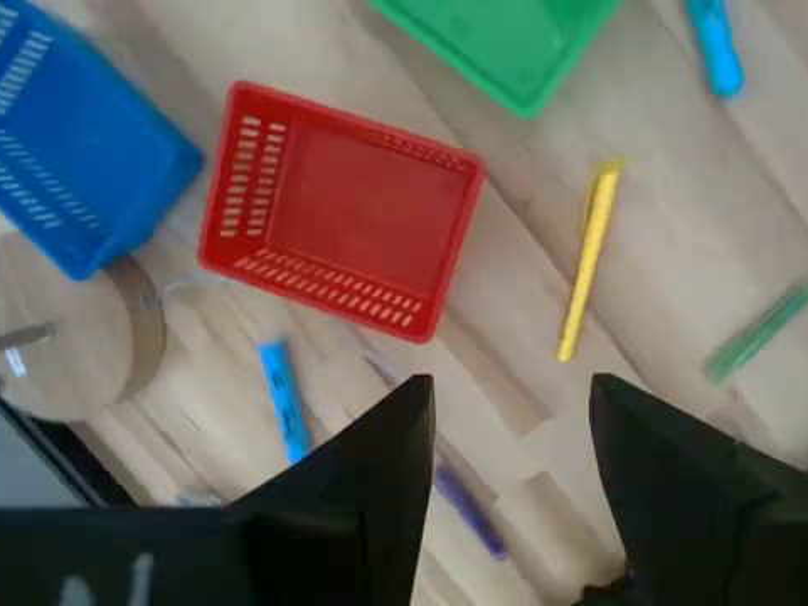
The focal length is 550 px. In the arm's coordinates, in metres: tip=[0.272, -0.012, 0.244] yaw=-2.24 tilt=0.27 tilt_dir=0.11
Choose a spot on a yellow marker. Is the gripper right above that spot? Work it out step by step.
Yellow marker: pixel (590, 260)
Spot straight below the gripper: (559, 275)
Offset right in the image ≈ 0.020 m
Offset up in the image ≈ 0.011 m
Image right, in the arm's axes = (cos(yaw), sin(yaw)) = (cos(-2.24), sin(-2.24)) = (-0.620, -0.784)
Image up, in the arm's axes = (-sin(yaw), cos(yaw)) = (0.784, -0.620)
Move = offset right × image right + offset up × image up = 0.020 × (-0.620, -0.784) + 0.011 × (0.784, -0.620) = (-0.004, -0.022) m
Goal = tip + move = (0.272, -0.012) + (-0.004, -0.022) = (0.268, -0.034) m
Distance to move = √((-0.004)² + (-0.022)²) = 0.022 m
Lined up (within 0.02 m)? 0.022 ≥ 0.02, so no
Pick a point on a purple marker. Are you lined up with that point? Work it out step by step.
Purple marker: pixel (467, 507)
Spot straight below the gripper: (559, 275)
Offset right in the image ≈ -0.063 m
Offset up in the image ≈ -0.171 m
Image right, in the arm's axes = (cos(yaw), sin(yaw)) = (cos(-2.24), sin(-2.24)) = (-0.620, -0.784)
Image up, in the arm's axes = (-sin(yaw), cos(yaw)) = (0.784, -0.620)
Move = offset right × image right + offset up × image up = -0.063 × (-0.620, -0.784) + (-0.171) × (0.784, -0.620) = (-0.095, 0.155) m
Goal = tip + move = (0.272, -0.012) + (-0.095, 0.155) = (0.177, 0.143) m
Distance to move = √((-0.095)² + 0.155²) = 0.182 m
Lined up (within 0.02 m)? 0.182 ≥ 0.02, so no
